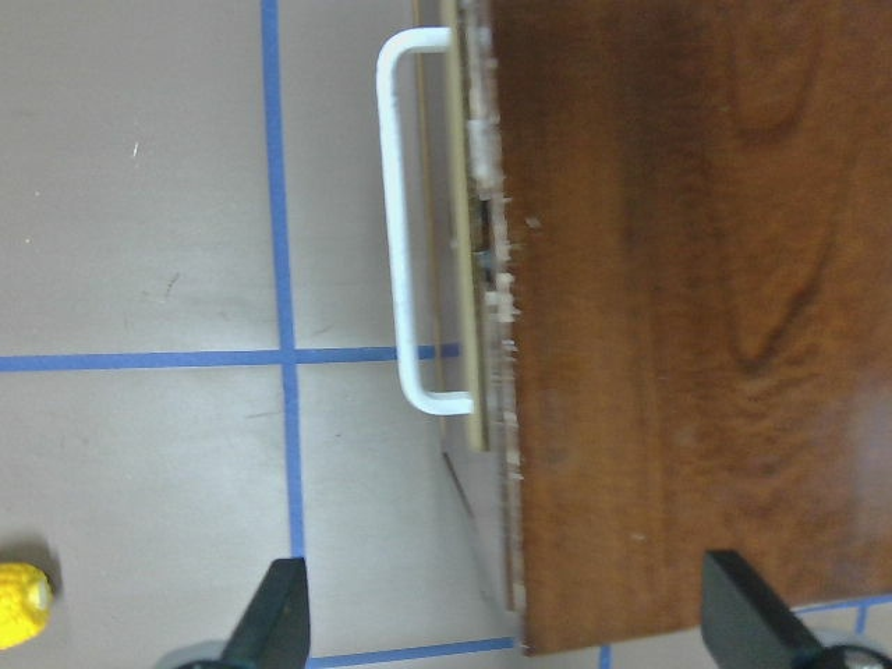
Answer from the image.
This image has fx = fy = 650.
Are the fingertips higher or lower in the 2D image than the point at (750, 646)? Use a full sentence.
In the 2D image, the fingertips appear higher than the point at (750, 646).
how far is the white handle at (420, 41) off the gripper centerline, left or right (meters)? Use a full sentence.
For the fingers to line up with the white handle at (420, 41), the hand should shift 0.025 meters to the left.
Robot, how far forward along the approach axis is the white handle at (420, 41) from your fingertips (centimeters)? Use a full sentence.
Measured along the approach axis, the fingertips are short of the white handle at (420, 41) by 11.9 centimeters.
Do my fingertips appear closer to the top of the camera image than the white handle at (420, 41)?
No.
